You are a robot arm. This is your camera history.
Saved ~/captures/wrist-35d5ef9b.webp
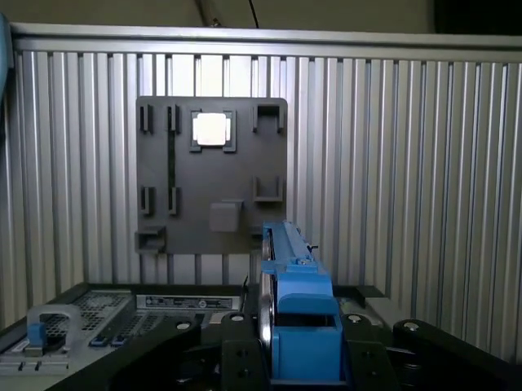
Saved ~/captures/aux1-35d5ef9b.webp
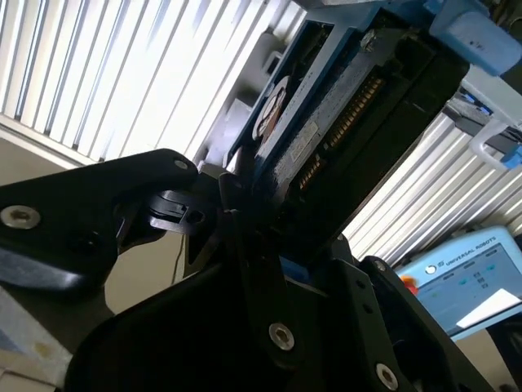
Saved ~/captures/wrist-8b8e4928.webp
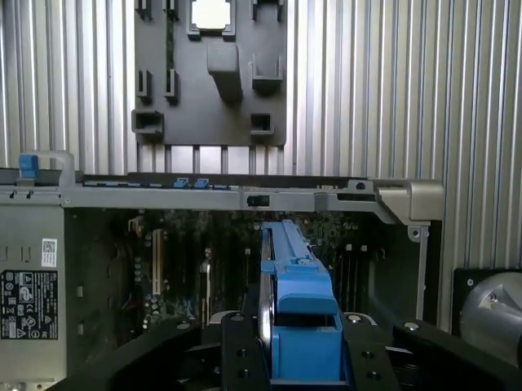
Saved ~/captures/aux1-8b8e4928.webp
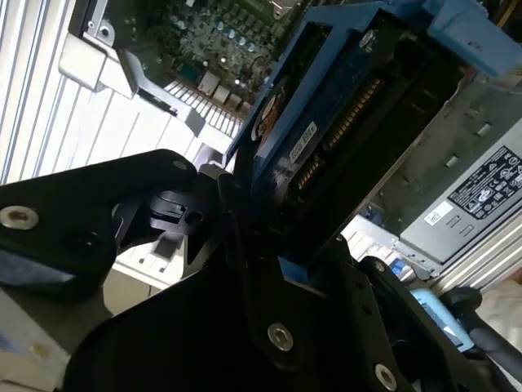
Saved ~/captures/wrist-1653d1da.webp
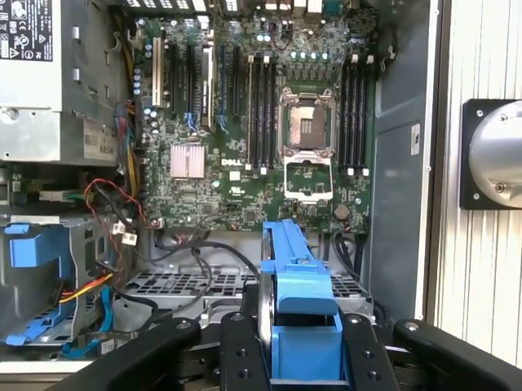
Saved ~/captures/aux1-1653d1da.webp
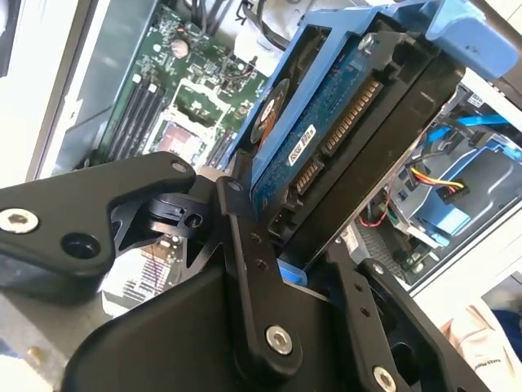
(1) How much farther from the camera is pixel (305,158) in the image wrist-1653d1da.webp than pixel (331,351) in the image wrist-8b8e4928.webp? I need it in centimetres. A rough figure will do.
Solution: 33 cm
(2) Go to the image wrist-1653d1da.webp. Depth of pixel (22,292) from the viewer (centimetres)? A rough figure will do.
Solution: around 33 cm
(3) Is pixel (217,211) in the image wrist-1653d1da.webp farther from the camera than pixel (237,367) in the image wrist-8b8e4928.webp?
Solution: yes
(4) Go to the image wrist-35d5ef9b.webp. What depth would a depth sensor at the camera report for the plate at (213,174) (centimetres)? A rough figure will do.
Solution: around 44 cm
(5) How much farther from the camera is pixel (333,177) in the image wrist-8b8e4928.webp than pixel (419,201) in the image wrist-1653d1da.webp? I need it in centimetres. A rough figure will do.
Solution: 13 cm
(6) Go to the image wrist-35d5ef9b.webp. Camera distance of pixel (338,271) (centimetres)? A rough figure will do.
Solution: around 46 cm
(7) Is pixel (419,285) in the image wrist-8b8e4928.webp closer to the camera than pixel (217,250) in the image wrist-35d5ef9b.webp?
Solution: yes
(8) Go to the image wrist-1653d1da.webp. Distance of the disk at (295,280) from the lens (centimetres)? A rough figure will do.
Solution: around 10 cm
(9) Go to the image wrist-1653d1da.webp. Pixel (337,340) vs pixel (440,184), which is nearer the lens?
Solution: pixel (337,340)
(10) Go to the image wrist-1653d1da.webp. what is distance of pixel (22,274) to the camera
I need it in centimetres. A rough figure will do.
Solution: around 33 cm
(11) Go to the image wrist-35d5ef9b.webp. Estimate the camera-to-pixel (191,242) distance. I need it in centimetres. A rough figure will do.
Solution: around 45 cm
